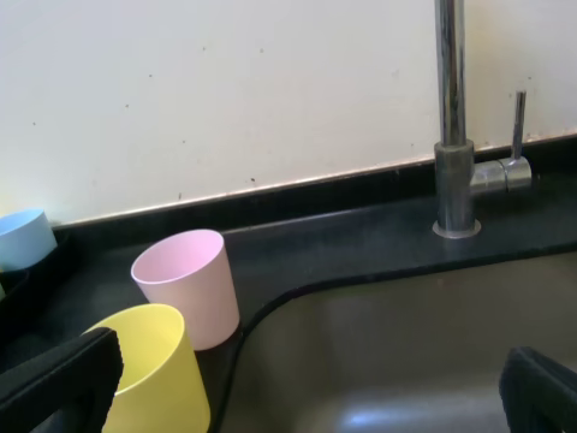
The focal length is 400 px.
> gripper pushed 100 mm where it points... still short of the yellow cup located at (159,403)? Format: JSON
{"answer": false}
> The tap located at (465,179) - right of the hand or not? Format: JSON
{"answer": true}
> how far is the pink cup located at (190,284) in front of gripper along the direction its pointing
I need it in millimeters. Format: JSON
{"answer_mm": 167}
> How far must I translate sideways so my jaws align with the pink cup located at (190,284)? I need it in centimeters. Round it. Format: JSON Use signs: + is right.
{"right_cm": -9}
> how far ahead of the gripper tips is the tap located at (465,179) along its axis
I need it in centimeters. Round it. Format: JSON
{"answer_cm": 29}
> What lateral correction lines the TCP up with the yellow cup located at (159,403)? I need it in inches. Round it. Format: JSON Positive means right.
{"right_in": -3}
